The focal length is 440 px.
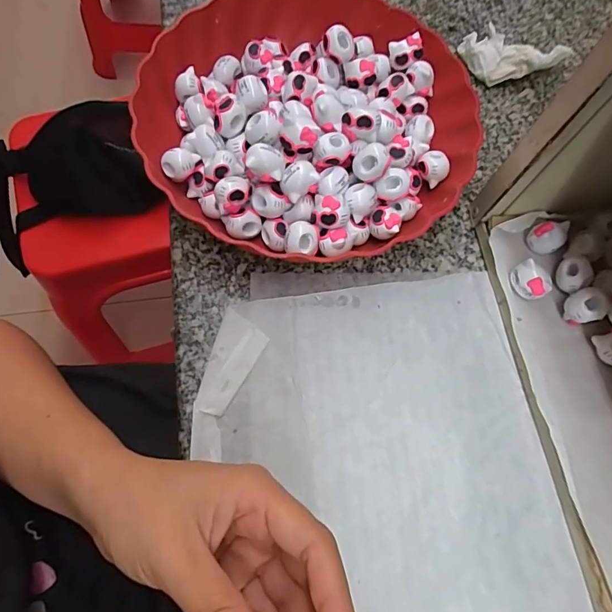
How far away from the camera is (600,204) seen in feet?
1.06

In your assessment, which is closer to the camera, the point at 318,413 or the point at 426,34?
the point at 318,413

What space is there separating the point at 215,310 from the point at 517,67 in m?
0.34

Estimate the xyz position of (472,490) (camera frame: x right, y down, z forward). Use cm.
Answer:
(10.1, 11.2, 27.7)

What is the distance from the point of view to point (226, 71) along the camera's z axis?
1.175ft

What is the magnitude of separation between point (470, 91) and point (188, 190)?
0.733 feet

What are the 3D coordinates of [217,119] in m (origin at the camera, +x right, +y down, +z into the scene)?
(-0.061, -0.128, 0.301)

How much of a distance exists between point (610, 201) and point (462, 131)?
114 mm

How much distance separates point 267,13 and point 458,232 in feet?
0.80

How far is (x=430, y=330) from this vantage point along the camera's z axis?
31.2 cm

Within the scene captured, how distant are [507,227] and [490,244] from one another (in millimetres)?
16

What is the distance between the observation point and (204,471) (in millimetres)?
189

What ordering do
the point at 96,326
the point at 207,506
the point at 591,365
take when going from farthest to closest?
the point at 96,326 → the point at 591,365 → the point at 207,506

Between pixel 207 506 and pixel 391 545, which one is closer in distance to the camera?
pixel 207 506

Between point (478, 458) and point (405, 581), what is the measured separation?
8.4 cm

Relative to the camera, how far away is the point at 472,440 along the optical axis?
0.29 m

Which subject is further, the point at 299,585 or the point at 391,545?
the point at 391,545

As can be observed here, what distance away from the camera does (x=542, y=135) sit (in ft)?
0.84

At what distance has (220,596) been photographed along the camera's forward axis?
0.519 ft

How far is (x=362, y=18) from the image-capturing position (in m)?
0.37

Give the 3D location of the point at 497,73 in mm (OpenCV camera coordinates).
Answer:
(169, -207, 395)

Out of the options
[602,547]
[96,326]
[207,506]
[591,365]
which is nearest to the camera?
[207,506]

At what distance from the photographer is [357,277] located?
322 mm
